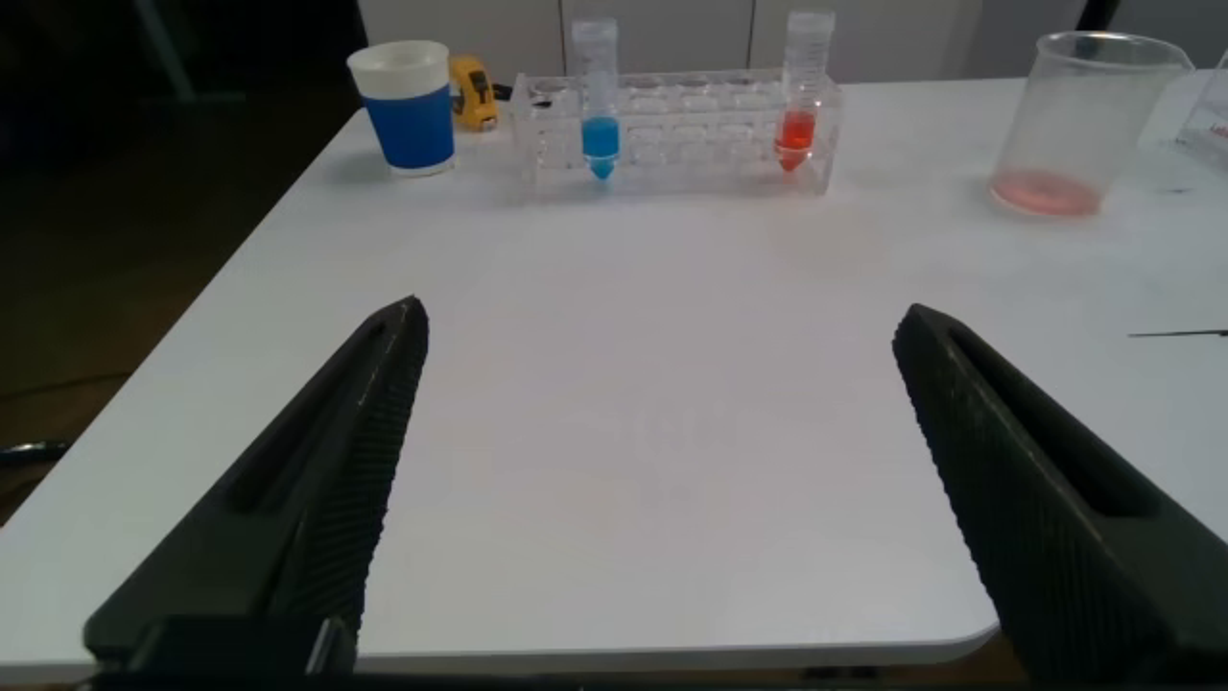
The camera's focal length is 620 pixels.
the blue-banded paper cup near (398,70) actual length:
10.5 centimeters
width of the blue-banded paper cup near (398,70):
6.4 centimeters
